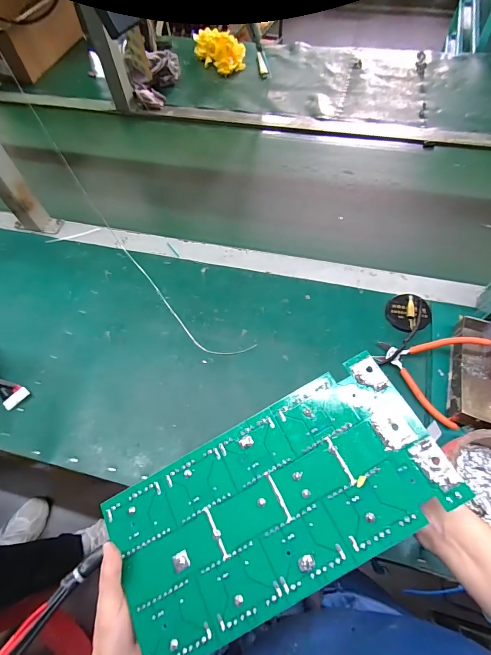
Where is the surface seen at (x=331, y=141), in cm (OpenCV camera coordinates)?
(20.4, -44.5, 82.0)

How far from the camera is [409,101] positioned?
33.95 inches

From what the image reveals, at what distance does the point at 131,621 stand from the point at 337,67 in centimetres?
122.9

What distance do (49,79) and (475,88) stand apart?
1214 mm

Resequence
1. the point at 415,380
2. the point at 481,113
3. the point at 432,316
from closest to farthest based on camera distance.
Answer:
the point at 415,380 → the point at 432,316 → the point at 481,113

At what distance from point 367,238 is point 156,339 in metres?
0.46

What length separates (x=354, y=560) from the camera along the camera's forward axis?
0.869 feet

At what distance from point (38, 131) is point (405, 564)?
1.22m

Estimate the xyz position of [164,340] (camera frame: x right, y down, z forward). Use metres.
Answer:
(-0.133, 0.022, 0.564)

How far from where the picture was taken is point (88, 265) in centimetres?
65.5

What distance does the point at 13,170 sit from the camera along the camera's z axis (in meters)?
0.61

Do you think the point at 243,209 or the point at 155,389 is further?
the point at 243,209

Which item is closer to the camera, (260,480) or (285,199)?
(260,480)

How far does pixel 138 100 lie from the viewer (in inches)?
35.55

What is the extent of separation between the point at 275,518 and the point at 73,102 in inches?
43.69

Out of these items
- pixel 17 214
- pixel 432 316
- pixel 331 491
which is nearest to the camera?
pixel 331 491

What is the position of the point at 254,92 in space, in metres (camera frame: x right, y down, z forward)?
(0.024, -0.639, 0.932)

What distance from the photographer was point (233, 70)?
0.97 m

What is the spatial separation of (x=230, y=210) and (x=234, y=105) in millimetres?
399

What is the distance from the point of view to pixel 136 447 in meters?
0.49

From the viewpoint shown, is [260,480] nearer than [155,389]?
Yes

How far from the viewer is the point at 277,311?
590mm

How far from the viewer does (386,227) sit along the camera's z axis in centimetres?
68.2
